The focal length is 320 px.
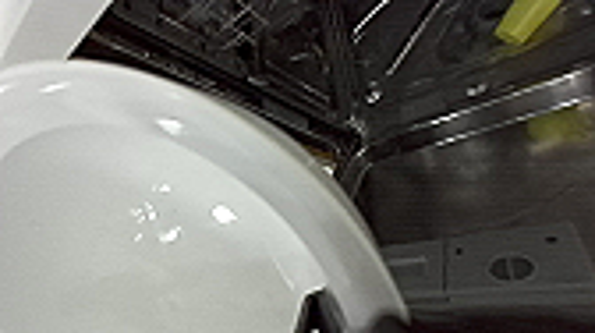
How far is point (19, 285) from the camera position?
0.463ft

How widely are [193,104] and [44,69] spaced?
0.058m

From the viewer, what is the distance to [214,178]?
0.126 meters

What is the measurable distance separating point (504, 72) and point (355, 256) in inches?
26.01

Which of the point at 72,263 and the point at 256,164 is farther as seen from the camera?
the point at 72,263

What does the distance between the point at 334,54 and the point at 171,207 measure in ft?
2.307

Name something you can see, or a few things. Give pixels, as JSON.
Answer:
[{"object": "lowered door", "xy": [479, 221]}]

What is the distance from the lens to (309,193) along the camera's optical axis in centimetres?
9.7

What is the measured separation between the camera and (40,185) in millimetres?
136

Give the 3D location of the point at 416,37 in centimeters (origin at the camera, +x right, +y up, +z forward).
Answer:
(26.5, 28.8, 71.0)

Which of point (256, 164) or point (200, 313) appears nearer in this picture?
point (256, 164)

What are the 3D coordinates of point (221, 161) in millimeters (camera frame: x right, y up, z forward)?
(-25, 2, 106)

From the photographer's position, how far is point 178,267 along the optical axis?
137 mm

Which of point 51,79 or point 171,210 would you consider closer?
point 51,79

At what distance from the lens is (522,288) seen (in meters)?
0.240

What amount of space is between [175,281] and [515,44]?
70.8 centimetres

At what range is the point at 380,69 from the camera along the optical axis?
0.758 meters

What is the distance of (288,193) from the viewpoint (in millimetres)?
99
